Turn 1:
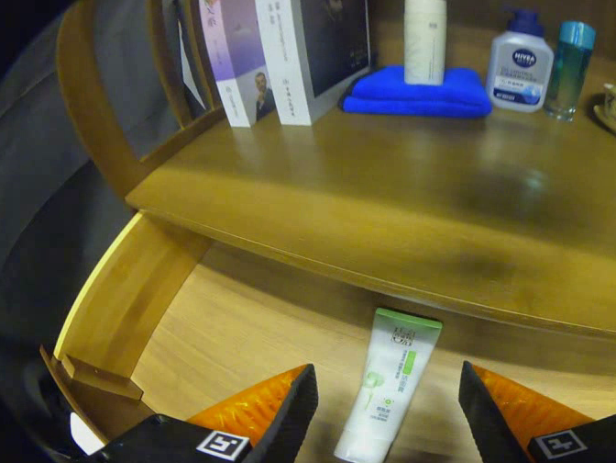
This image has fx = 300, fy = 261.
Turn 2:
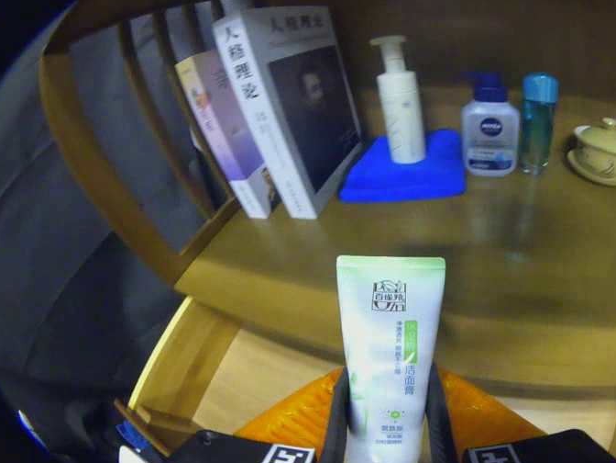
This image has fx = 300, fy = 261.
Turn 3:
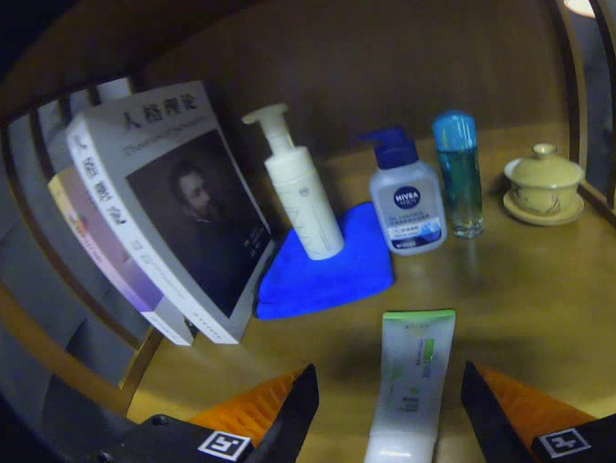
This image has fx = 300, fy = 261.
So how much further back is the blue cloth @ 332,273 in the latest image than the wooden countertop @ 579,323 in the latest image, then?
134 millimeters
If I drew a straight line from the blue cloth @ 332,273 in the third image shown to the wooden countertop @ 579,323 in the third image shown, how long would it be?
216 millimeters
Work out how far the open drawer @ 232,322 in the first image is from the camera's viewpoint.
281 millimeters
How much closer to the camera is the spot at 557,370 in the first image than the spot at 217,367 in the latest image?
101 millimeters
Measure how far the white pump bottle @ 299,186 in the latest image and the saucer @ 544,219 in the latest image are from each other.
239 millimeters
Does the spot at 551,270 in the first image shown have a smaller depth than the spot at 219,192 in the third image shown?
yes
